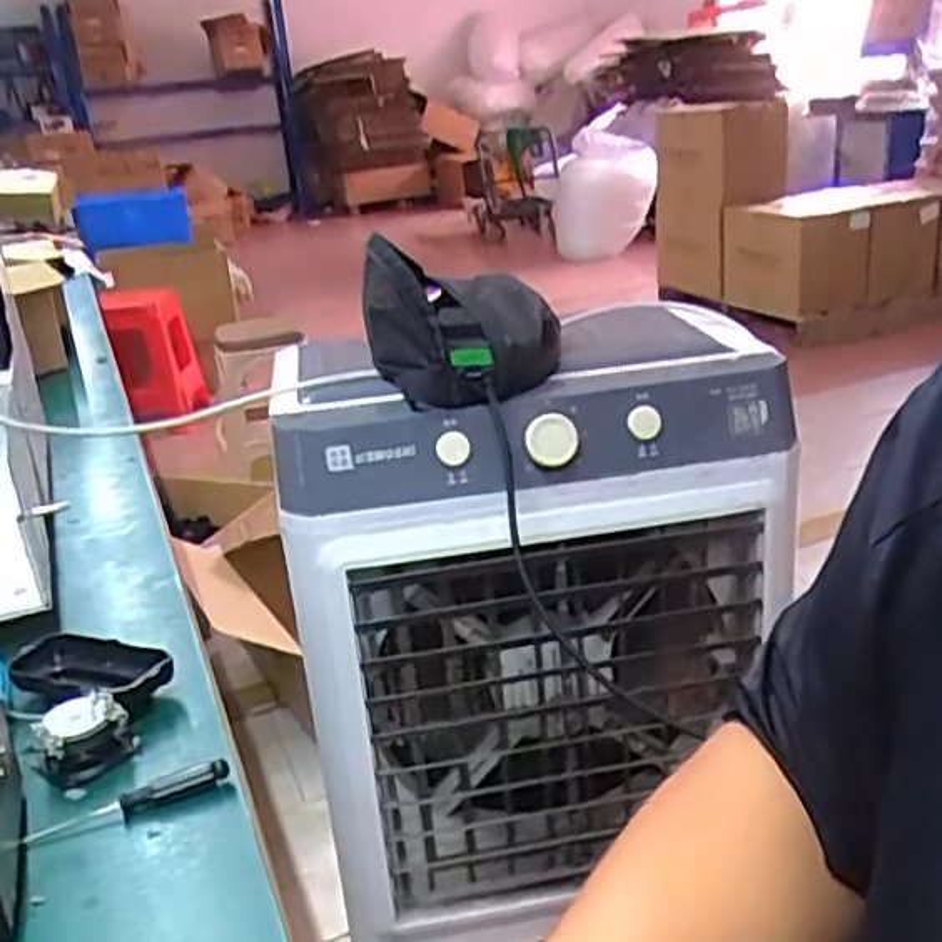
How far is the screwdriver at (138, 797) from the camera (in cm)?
54.4
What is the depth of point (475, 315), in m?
0.754
